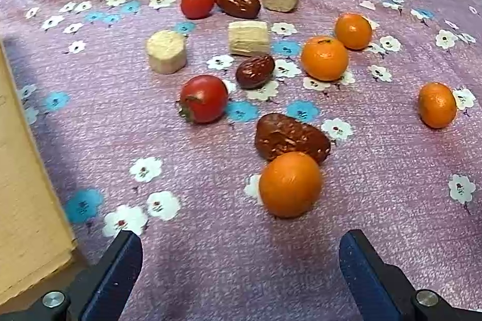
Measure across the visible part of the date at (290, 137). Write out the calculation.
True size ≈ 4.2 cm
Endpoints: (254, 136), (329, 139)
Apparent size = √((329 − 254)² + (139 − 136)²) = 75 px
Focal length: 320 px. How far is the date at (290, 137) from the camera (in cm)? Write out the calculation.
Depth = focal length × true size / apparent size = 320 × 4.2 / 75 = 17.9 cm
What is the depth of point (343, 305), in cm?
13.8
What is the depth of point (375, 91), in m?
0.23
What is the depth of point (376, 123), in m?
0.21
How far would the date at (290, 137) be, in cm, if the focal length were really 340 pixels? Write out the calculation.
Depth = focal length × true size / apparent size = 340 × 4.2 / 75 = 19.0 cm
